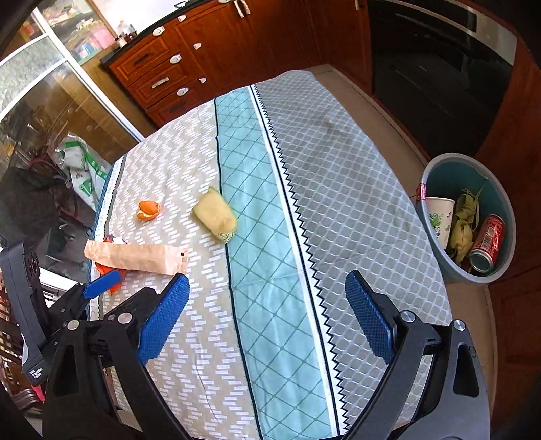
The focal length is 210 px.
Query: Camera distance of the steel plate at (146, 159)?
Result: This image doesn't seem to have a steel plate in it.
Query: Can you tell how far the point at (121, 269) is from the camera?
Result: About 0.254 metres
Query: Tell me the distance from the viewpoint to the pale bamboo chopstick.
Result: I don't see a pale bamboo chopstick.
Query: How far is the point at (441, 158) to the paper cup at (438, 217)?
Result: About 0.109 metres
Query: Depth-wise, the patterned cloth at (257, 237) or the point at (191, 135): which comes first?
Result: The patterned cloth at (257, 237)
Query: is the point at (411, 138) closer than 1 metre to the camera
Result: Yep
